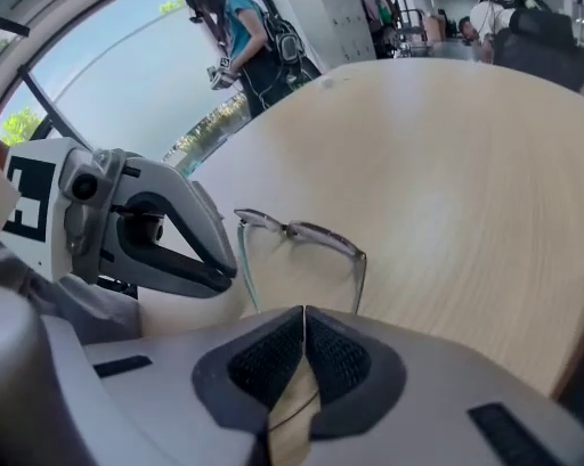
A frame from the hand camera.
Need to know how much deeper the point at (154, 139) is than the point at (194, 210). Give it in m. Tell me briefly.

The point at (154, 139) is farther by 1.172 metres.

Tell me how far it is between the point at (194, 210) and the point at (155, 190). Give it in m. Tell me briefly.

Approximately 0.033 metres.

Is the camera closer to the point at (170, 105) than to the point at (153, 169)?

No.

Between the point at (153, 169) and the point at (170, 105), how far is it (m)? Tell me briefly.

Somewhere around 1.868 metres.

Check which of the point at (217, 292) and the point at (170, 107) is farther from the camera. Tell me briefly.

The point at (170, 107) is further.

